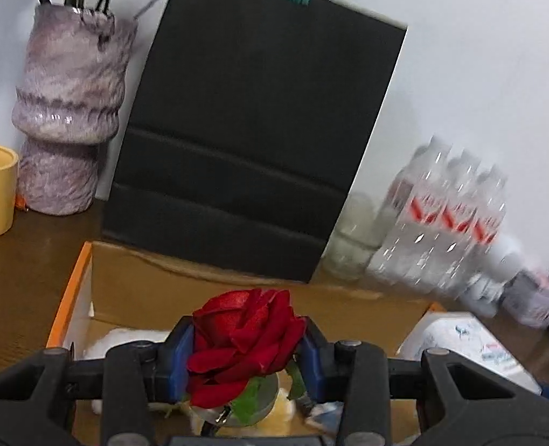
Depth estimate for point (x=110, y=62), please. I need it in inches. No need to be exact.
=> Approximately 15 inches
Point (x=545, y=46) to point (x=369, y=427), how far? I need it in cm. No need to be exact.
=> Approximately 73 centimetres
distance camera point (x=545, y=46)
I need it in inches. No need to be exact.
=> Approximately 21 inches
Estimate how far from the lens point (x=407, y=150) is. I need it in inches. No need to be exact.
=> Approximately 23 inches
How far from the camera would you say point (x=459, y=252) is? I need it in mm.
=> Approximately 602 millimetres
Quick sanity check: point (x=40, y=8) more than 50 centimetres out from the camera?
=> Nope
